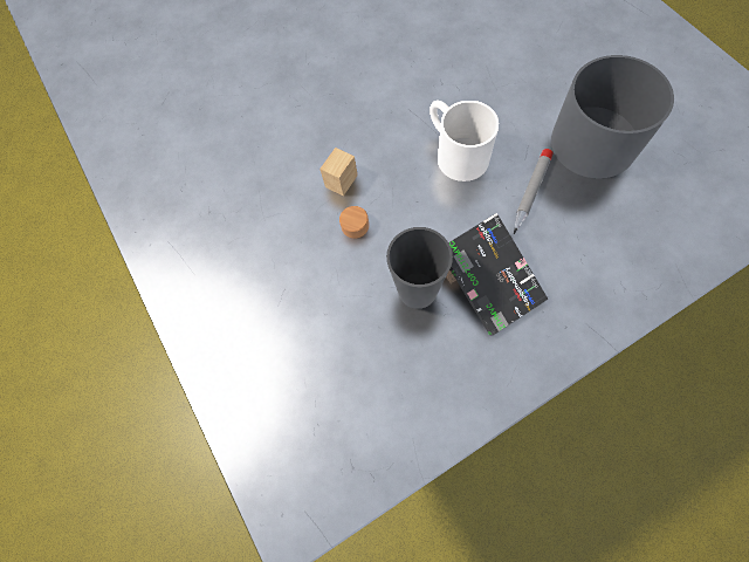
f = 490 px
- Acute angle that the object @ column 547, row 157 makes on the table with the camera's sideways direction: 65 deg
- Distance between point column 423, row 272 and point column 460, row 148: 6.5 in
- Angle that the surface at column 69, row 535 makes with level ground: 0 deg
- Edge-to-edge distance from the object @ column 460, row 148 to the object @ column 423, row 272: 5.5 in
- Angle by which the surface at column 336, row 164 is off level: 0 deg
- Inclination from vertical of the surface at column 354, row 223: 89 deg
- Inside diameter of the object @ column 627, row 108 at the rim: 4.5 in
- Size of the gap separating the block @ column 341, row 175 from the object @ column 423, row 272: 5.7 in
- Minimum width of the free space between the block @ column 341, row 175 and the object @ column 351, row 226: 1.2 in
